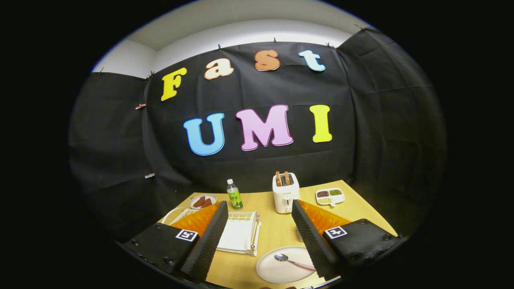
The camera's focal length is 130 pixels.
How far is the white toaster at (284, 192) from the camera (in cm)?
57.0
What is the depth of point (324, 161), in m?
0.895
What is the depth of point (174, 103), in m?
0.818
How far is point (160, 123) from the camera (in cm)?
83.8
